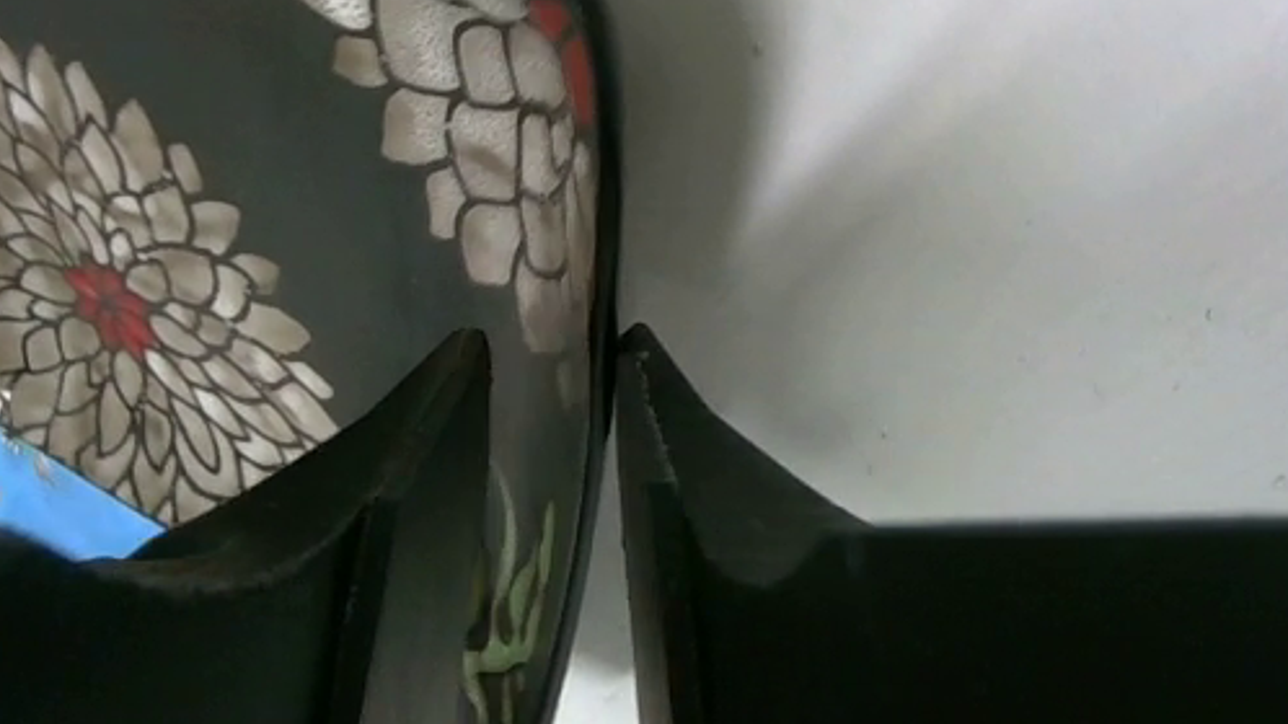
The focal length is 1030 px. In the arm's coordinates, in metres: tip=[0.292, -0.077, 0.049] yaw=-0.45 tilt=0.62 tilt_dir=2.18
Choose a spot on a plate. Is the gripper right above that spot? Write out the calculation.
Plate: at (275, 27)
Where the gripper would land: (584, 313)
Error right in the picture ≈ -0.055 m
Error up in the picture ≈ 0.036 m
Picture right, in the arm's axes = (cos(yaw), sin(yaw)) = (cos(-0.45), sin(-0.45)) = (0.900, -0.435)
Picture up, in the arm's axes = (-sin(yaw), cos(yaw)) = (0.435, 0.900)
Move = error right × picture right + error up × picture up = -0.055 × (0.900, -0.435) + 0.036 × (0.435, 0.900) = (-0.034, 0.056) m
Target = tip + move = (0.292, -0.077) + (-0.034, 0.056) = (0.258, -0.021) m
Distance to move = √((-0.034)² + 0.056²) = 0.066 m
Lined up (within 0.02 m)? 0.066 ≥ 0.02, so no
